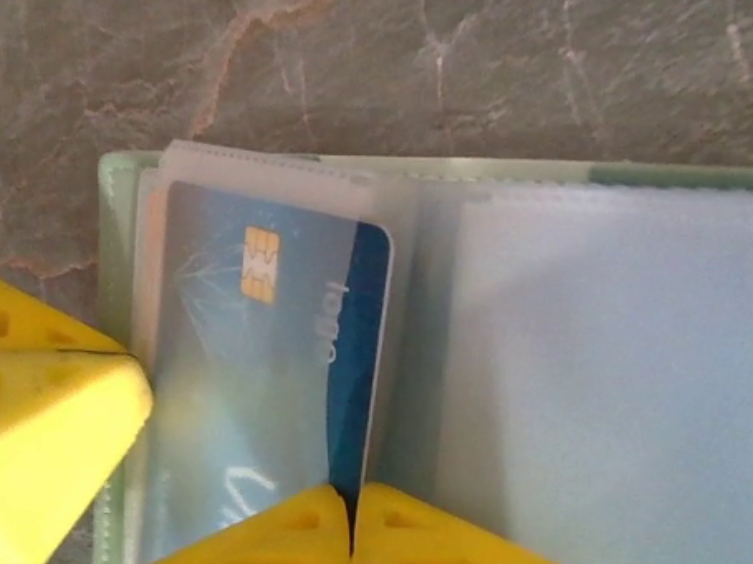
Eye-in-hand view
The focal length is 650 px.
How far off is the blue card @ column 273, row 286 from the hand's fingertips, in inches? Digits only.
1.4
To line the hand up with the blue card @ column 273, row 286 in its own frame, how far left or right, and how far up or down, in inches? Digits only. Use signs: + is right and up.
-0.5, 1.1
